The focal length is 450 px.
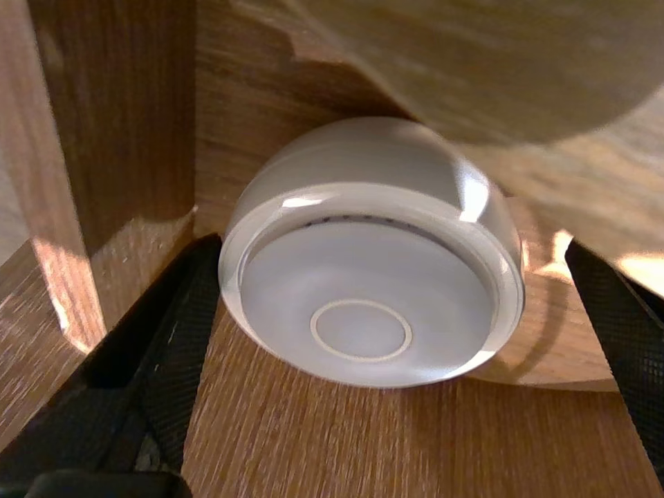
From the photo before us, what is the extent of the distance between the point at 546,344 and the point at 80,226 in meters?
0.18

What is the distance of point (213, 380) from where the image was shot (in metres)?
0.16

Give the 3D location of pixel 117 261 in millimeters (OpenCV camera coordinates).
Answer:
(-59, 4, 126)

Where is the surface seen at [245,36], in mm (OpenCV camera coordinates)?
(-25, -62, 132)

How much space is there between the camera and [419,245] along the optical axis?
89mm

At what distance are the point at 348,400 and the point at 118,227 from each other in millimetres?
119

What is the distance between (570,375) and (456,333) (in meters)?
0.13

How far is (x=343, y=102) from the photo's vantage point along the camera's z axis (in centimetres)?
13.9

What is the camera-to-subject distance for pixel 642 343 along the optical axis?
3.27 inches

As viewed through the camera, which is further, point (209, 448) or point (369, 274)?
point (209, 448)

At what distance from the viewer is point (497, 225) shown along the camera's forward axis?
0.312 ft

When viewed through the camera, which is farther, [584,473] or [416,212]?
[584,473]

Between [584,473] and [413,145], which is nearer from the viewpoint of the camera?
[413,145]

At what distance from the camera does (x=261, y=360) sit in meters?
0.18

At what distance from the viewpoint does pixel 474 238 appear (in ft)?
0.30

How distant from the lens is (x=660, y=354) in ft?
0.26

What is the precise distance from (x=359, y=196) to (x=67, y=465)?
62mm
